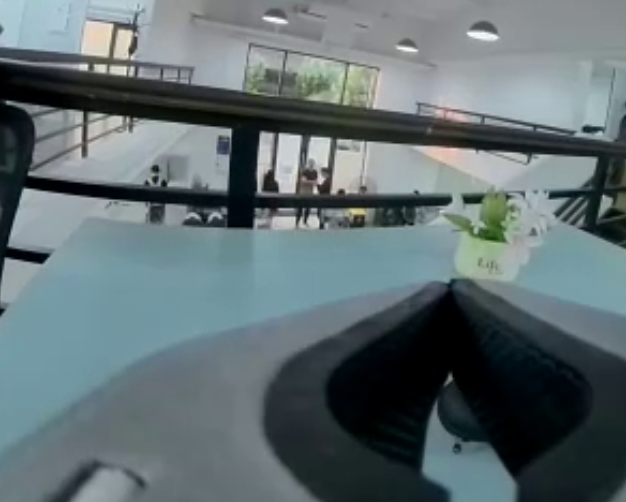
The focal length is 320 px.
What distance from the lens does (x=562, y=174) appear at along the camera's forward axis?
9.879ft

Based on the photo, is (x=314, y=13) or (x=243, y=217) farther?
(x=314, y=13)

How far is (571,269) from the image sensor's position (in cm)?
55.4

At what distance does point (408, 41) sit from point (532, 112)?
3036 mm

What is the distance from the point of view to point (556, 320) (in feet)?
0.240

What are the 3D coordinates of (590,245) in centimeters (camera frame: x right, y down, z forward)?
(68.0, 4.3, 64.2)

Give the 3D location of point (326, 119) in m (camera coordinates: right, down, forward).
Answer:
(0.018, -0.282, 0.687)

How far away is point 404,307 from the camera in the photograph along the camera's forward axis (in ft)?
0.319

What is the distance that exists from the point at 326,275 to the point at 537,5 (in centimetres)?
598.5

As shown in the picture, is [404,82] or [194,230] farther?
[404,82]

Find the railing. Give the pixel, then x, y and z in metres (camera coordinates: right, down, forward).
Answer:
[303,108], at (-0.035, -0.297, 0.673)

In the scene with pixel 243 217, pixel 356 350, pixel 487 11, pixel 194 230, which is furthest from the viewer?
pixel 487 11

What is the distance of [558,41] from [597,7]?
879 millimetres

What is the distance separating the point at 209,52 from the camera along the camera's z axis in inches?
222.30

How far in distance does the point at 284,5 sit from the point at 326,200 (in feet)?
20.506

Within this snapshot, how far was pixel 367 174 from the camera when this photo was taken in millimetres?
6009

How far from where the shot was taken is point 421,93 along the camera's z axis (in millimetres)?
5962

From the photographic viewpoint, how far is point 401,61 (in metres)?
5.837
